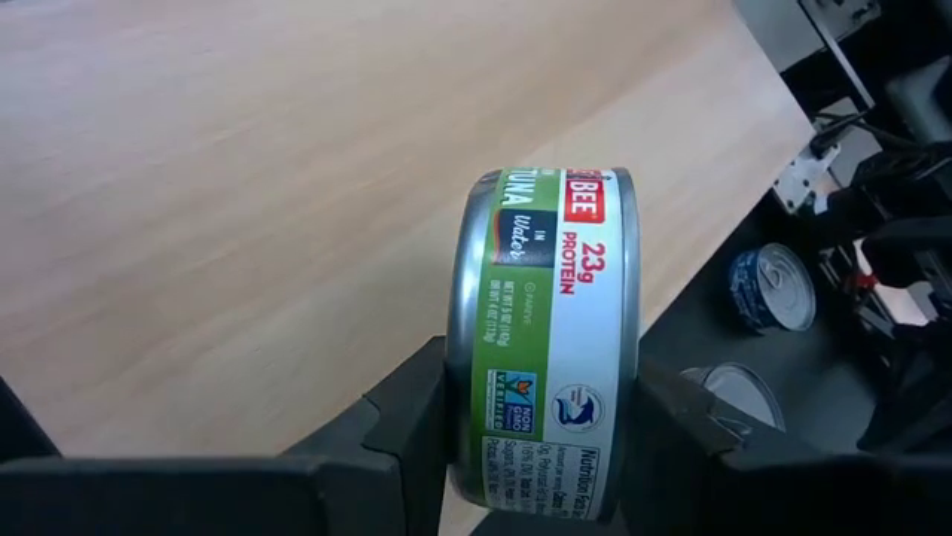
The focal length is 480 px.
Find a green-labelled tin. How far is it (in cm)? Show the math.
Position in the image: (551, 335)
Endpoints: (446, 333), (636, 347)
Size in the image = √((636 − 446)² + (347 − 333)²) = 191 px
Physical size ≈ 3.3 cm
Distance = focal length × physical size ÷ size in the image = 480 × 3.3 ÷ 191 = 8.3 cm
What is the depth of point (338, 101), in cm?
16.2
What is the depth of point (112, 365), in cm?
11.5
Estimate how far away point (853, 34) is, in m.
0.686
